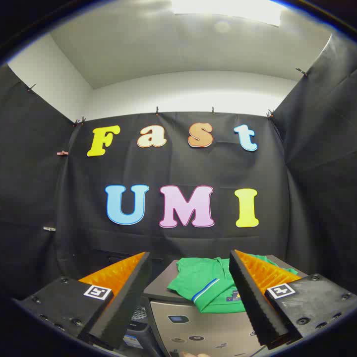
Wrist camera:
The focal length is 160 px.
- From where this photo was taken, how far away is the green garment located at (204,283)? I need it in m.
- 0.303m.
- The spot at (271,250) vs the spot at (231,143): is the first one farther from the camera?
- No.
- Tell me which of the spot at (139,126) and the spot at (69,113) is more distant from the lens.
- The spot at (69,113).
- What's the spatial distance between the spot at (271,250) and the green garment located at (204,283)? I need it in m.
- 0.822m.
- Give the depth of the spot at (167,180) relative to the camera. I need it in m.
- 1.110m.
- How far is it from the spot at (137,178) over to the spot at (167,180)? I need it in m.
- 0.217m.
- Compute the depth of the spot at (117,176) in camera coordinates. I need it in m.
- 1.131m.
